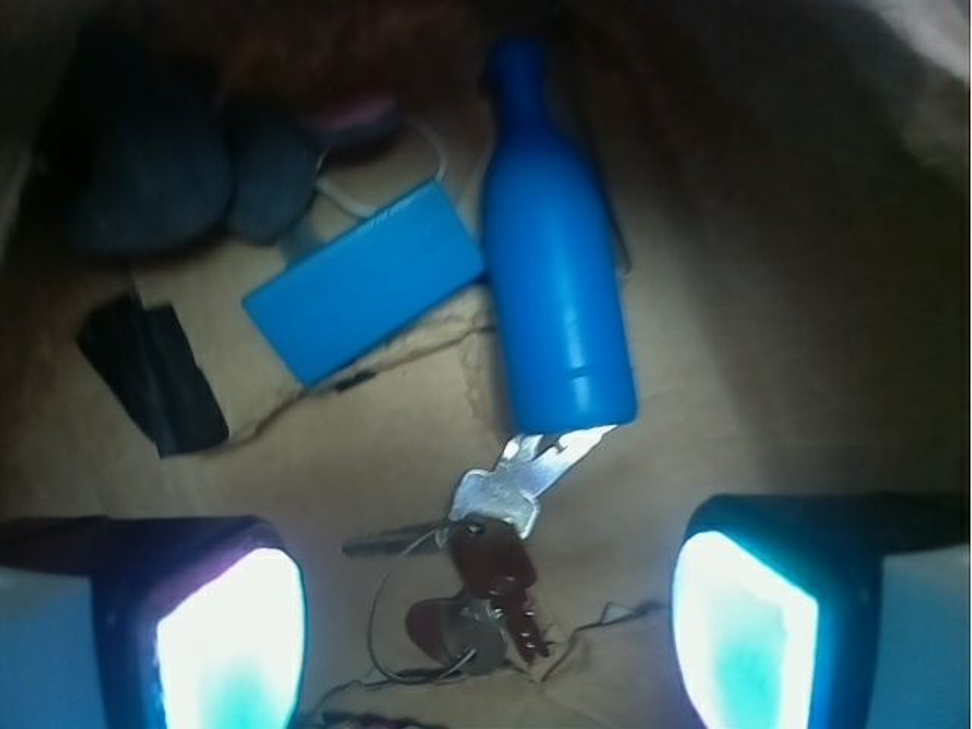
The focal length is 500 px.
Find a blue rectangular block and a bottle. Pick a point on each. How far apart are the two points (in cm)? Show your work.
Blue rectangular block: at (336, 304), depth ≈ 13.2 cm
Bottle: at (549, 254), depth ≈ 12.0 cm
Gap across the image ≈ 5.5 cm
Depth gap = 13.2 - 12.0 = 1.2 cm
Total distance = sqrt(gap across the image^2 + depth gap^2) = sqrt(5.5^2 + 1.2^2) = 5.6 cm
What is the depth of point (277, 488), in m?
0.157
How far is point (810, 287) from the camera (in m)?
0.125
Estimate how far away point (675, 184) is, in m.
0.143
